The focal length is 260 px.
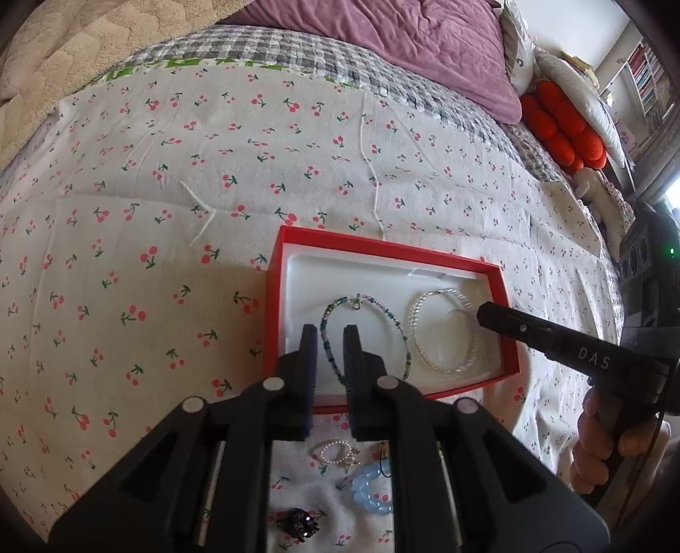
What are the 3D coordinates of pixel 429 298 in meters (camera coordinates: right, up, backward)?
(0.069, -0.021, -0.169)

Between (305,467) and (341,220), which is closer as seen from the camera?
(305,467)

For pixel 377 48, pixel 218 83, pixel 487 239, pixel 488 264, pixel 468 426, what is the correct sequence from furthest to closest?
pixel 377 48, pixel 487 239, pixel 218 83, pixel 488 264, pixel 468 426

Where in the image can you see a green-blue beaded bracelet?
(390,316)

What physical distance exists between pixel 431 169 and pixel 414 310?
0.708 feet

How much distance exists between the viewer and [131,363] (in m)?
0.117

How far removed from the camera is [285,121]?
239mm

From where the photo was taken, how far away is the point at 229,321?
0.148 meters

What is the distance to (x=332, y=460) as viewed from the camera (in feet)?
0.446

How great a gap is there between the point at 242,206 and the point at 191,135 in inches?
3.67

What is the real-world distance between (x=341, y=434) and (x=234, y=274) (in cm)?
12.5

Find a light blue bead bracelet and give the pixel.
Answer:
[366,497]

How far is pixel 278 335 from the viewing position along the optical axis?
11.4 cm

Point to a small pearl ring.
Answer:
(335, 451)

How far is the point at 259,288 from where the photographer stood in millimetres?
165

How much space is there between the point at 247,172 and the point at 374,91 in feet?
0.708

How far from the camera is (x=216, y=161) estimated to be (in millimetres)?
178

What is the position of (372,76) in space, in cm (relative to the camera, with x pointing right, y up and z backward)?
(5.9, 26.0, -28.3)

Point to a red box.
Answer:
(272,297)

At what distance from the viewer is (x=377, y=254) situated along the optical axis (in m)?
0.159

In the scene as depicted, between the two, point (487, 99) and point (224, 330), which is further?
point (487, 99)

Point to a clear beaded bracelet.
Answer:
(414,335)
